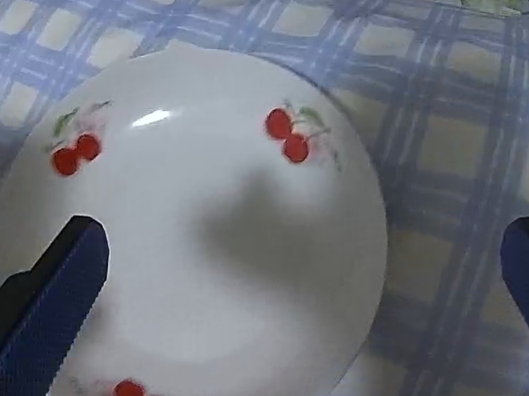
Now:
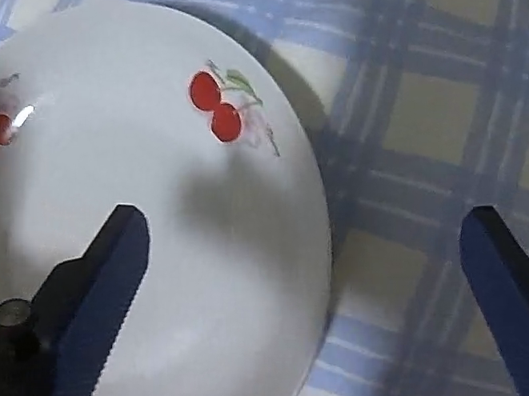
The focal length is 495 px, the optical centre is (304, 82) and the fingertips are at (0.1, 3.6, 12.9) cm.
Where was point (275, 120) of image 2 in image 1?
[340, 145]
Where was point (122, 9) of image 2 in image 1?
[213, 54]
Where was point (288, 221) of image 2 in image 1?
[347, 224]
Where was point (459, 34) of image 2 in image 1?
[472, 89]
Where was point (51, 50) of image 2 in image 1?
[144, 84]
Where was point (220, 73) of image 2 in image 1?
[294, 109]
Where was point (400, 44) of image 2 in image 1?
[427, 95]
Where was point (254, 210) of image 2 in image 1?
[318, 216]
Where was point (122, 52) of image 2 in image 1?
[206, 90]
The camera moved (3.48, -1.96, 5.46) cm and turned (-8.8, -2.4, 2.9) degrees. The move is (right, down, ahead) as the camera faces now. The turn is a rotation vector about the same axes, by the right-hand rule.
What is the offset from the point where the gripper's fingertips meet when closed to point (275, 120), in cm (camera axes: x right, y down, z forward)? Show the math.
In image 1: (340, 145)
Lens distortion: small
With the camera's turn undone = (340, 145) rotated by (8.8, 2.4, -2.9) degrees = (362, 66)
Parallax in x = 362 − 275 = 87 px
Pixels from centre = 362 − 304 = 58 px
Depth = (focal length × move right − pixels from centre × move ahead) / parallax = (495 × 3.48 − 58 × 5.46) / 87 = (1722.6 − 316.68) / 87 = 1405.92 / 87 = 16.2 cm
Right of the camera = (x − centre x) × depth / focal length = (275 − 304) × 16.2 / 495 = -0.9 cm
Down from the camera = (y − centre y) × depth / focal length = (120 − 82) × 16.2 / 495 = 1.2 cm
From the fingertips = (right, down, depth) − fingertips = (-0.9, 1.2, 16.2) − (0.1, 3.6, 12.9) = (-1.0, -2.4, 3.3) cm
Would the fingertips close on that exact spot? no
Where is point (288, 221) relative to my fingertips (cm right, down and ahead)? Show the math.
In image 1: (347, 224)
Lens distortion: small
With the camera's turn undone = (347, 224) rotated by (8.8, 2.4, -2.9) degrees = (371, 142)
Parallax in x = 371 − 288 = 83 px
Pixels from centre = 371 − 304 = 67 px
Depth = (focal length × move right − pixels from centre × move ahead) / parallax = (495 × 3.48 − 67 × 5.46) / 83 = (1722.6 − 365.82) / 83 = 1356.78 / 83 = 16.3 cm
Right of the camera = (x − centre x) × depth / focal length = (288 − 304) × 16.3 / 495 = -0.5 cm
Down from the camera = (y − centre y) × depth / focal length = (221 − 82) × 16.3 / 495 = 4.6 cm
From the fingertips = (right, down, depth) − fingertips = (-0.5, 4.6, 16.3) − (0.1, 3.6, 12.9) = (-0.6, 1.0, 3.4) cm
Would the fingertips close on that exact spot? no
